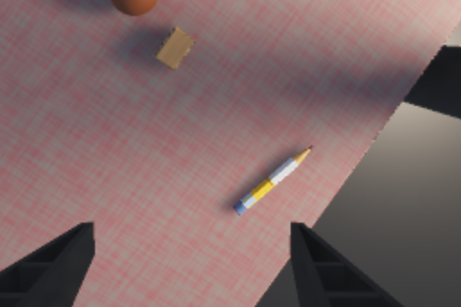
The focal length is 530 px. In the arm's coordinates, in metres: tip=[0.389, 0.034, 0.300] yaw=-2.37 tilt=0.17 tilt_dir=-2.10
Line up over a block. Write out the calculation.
Block: pixel (174, 49)
Where the gripper would land: (158, 91)
Offset right in the image: about 0.013 m
Offset up in the image: about 0.038 m
Image right, in the arm's axes = (cos(yaw), sin(yaw)) = (cos(-2.37), sin(-2.37)) = (-0.717, -0.697)
Image up, in the arm's axes = (-sin(yaw), cos(yaw)) = (0.697, -0.717)
Move = offset right * image right + offset up * image up = 0.013 * (-0.717, -0.697) + 0.038 * (0.697, -0.717) = (0.017, -0.036) m
Target = tip + move = (0.389, 0.034) + (0.017, -0.036) = (0.406, -0.002) m
Distance to move = sqrt(0.017^2 + (-0.036)^2) = 0.040 m
Lined up already (within 0.02 m)? 0.040 >= 0.02, so no
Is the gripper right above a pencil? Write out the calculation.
Pencil: pixel (269, 182)
Where the gripper would land: (158, 91)
Offset right in the image: about 0.096 m
Offset up in the image: about -0.081 m
Image right, in the arm's axes = (cos(yaw), sin(yaw)) = (cos(-2.37), sin(-2.37)) = (-0.717, -0.697)
Image up, in the arm's axes = (-sin(yaw), cos(yaw)) = (0.697, -0.717)
Move = offset right * image right + offset up * image up = 0.096 * (-0.717, -0.697) + (-0.081) * (0.697, -0.717) = (-0.125, -0.009) m
Target = tip + move = (0.389, 0.034) + (-0.125, -0.009) = (0.264, 0.025) m
Distance to move = sqrt((-0.125)^2 + (-0.009)^2) = 0.125 m
Lined up (within 0.02 m)? 0.125 >= 0.02, so no
